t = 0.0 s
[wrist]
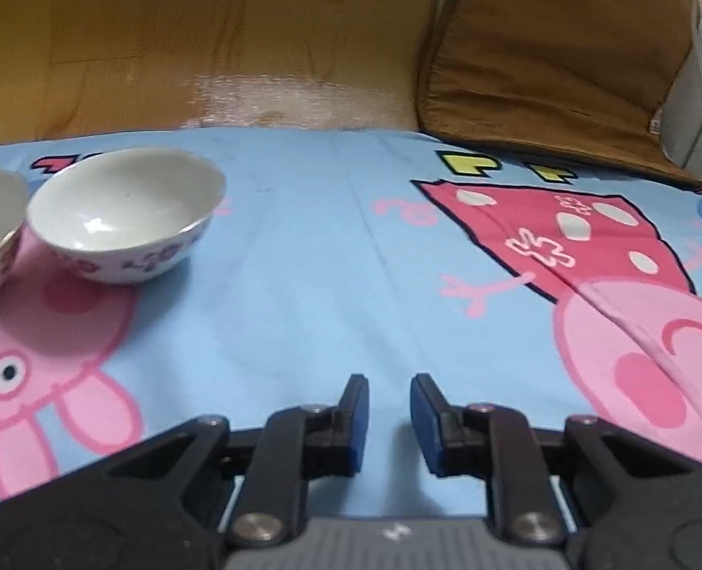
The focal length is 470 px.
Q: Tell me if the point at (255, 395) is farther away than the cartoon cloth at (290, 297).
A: Nope
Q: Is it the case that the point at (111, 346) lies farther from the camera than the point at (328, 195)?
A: Nope
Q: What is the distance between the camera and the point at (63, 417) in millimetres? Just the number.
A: 141
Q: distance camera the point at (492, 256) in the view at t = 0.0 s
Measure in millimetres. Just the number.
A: 257
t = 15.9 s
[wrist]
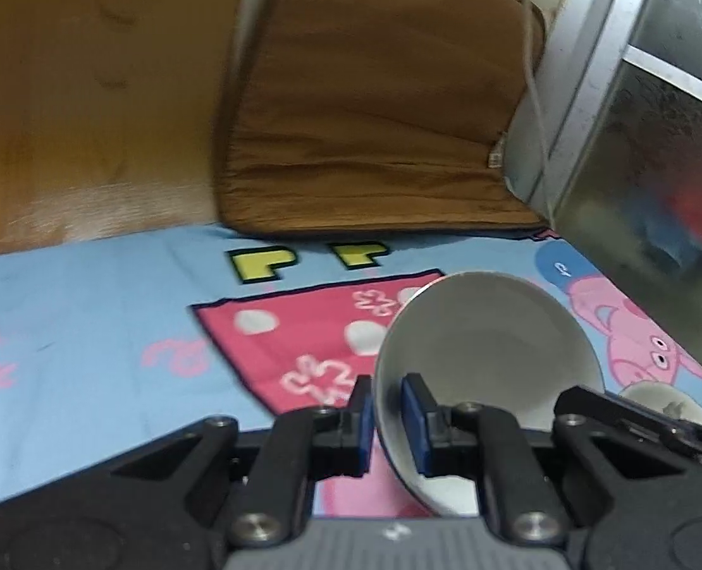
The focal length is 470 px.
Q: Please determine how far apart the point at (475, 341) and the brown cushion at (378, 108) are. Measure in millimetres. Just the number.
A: 348
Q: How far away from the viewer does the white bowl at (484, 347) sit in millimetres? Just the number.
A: 165
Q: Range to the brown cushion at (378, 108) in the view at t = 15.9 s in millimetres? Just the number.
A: 450
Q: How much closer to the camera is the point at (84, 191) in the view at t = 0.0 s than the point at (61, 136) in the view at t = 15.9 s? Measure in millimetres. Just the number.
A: 122
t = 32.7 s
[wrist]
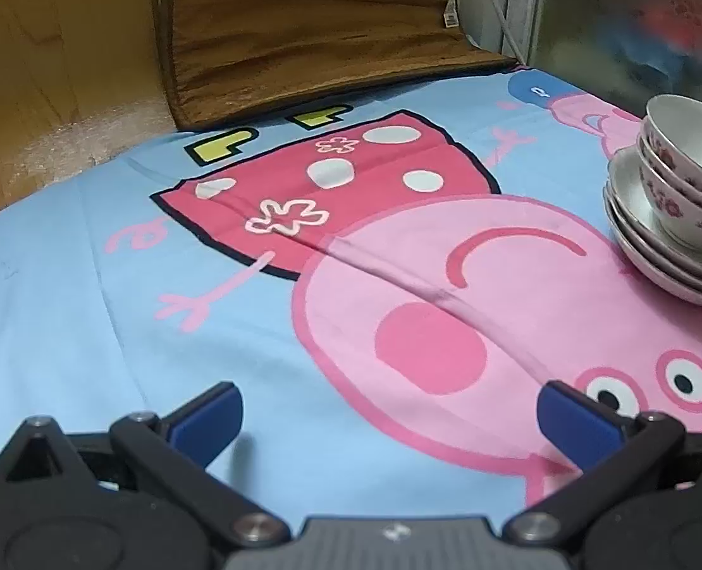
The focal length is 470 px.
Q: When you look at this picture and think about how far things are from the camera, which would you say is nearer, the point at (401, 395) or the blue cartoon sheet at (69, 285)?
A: point at (401, 395)
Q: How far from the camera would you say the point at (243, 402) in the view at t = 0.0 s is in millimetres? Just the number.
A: 162
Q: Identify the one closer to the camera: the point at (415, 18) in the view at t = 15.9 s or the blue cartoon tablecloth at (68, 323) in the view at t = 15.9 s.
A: blue cartoon tablecloth at (68, 323) in the view at t = 15.9 s
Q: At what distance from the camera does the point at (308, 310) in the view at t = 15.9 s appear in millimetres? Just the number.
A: 316
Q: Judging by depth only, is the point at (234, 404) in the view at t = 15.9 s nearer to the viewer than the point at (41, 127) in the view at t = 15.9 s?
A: Yep
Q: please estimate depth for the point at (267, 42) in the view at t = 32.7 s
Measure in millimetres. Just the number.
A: 409
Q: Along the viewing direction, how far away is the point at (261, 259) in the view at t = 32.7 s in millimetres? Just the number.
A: 226
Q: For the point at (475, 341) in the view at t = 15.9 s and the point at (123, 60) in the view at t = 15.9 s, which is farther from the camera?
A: point at (123, 60) in the view at t = 15.9 s
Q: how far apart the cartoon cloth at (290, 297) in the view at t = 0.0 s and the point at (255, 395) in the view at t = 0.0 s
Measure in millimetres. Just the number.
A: 56
